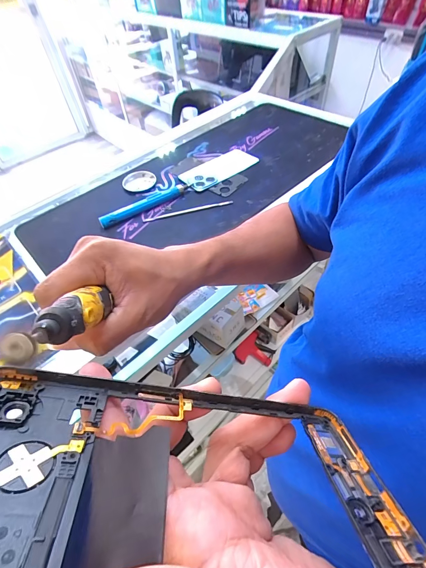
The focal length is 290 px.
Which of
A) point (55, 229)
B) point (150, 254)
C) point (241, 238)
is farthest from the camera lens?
point (55, 229)

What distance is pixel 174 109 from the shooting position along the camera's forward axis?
2054 mm

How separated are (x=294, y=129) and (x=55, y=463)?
761 mm

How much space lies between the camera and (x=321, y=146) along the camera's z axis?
0.627m

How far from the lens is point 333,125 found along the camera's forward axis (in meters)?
0.673

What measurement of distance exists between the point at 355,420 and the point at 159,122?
227.9 centimetres

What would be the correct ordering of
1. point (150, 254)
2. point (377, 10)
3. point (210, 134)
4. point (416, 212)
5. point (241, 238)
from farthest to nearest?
point (377, 10) → point (210, 134) → point (241, 238) → point (150, 254) → point (416, 212)

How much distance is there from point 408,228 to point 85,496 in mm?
219

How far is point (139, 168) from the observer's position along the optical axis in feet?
2.021

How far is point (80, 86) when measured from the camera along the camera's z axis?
197.9cm

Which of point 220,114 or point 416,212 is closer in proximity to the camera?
point 416,212

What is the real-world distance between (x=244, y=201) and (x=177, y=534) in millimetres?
499

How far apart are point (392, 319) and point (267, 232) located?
0.201 m

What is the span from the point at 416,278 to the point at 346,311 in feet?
0.169

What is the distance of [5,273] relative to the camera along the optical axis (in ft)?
1.475

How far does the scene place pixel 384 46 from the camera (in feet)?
6.145

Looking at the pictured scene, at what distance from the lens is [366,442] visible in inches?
7.77

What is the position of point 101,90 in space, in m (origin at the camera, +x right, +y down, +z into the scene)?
(-0.802, -1.390, 2.121)

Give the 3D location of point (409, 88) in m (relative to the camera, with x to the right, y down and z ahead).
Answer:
(0.148, -0.147, 0.221)

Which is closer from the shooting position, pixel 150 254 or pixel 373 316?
pixel 373 316

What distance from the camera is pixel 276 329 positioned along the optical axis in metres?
1.144

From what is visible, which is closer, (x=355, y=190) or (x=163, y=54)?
(x=355, y=190)

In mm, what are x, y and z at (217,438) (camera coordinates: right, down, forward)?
(2, 79, 151)
